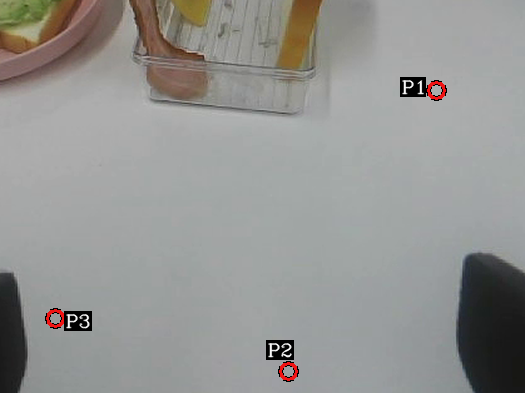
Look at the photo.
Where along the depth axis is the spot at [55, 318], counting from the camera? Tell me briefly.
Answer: 37.4 cm or so.
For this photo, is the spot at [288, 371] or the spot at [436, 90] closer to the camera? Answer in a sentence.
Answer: The closer one is the spot at [288, 371].
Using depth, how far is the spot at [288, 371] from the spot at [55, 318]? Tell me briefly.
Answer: Close to 14.0 cm.
